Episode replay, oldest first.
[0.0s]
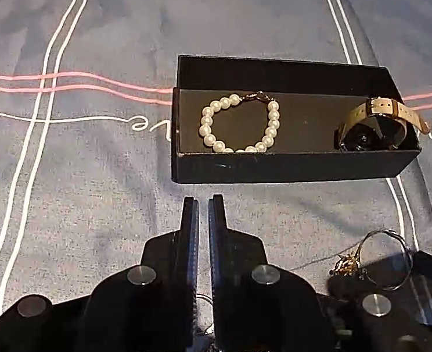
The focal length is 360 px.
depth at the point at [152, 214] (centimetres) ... 25.3
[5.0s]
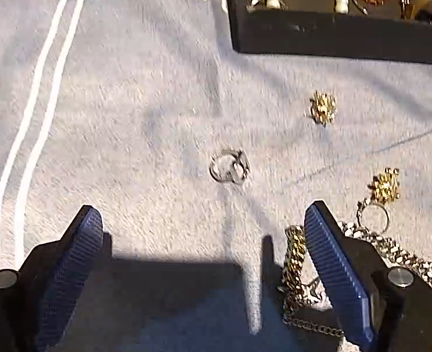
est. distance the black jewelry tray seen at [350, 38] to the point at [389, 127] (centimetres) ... 6.2
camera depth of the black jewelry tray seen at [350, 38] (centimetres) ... 20.3
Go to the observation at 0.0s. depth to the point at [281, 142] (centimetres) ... 29.5
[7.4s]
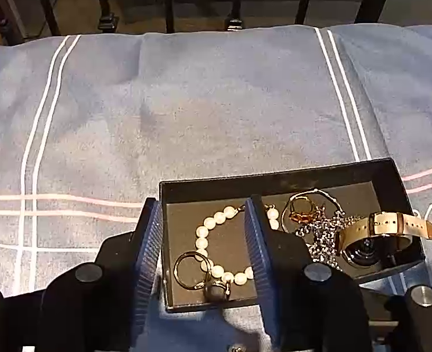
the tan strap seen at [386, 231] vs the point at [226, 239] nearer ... tan strap seen at [386, 231]
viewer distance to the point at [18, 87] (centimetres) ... 33.6
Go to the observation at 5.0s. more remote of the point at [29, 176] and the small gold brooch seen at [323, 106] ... small gold brooch seen at [323, 106]
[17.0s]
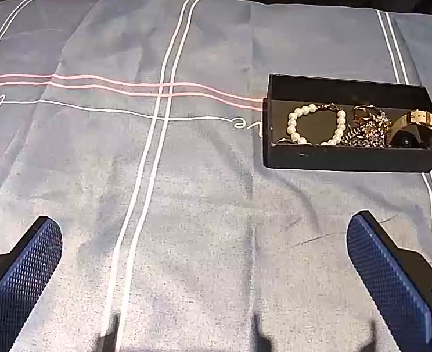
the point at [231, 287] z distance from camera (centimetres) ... 29.7
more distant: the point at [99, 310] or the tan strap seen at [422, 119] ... tan strap seen at [422, 119]
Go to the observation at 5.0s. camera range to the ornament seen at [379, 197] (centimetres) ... 18.6
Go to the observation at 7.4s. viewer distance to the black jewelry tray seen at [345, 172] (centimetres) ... 28.6
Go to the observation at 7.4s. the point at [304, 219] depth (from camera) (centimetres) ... 29.5
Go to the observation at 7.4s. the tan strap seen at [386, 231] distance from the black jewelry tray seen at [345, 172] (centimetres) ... 6.8
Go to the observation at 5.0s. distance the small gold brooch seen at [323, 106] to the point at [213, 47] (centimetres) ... 7.7
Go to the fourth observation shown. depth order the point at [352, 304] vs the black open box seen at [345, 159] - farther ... black open box seen at [345, 159]
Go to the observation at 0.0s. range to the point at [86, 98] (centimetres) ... 28.7
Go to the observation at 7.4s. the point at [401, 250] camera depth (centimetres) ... 26.1
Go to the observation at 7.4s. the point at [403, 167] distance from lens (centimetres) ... 31.3
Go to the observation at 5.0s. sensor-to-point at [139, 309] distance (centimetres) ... 15.8
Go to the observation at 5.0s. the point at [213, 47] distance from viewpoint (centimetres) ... 21.4
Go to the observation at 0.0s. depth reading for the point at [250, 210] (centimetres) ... 26.4
